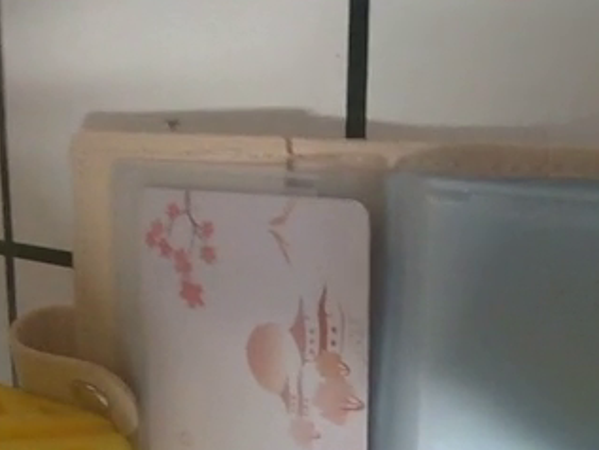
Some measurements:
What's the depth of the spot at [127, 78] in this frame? Approximately 15.5cm.
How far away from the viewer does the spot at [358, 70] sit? It's 12.5cm away.
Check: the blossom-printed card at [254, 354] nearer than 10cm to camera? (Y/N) N
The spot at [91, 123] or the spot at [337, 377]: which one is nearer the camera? The spot at [337, 377], by the look of it.
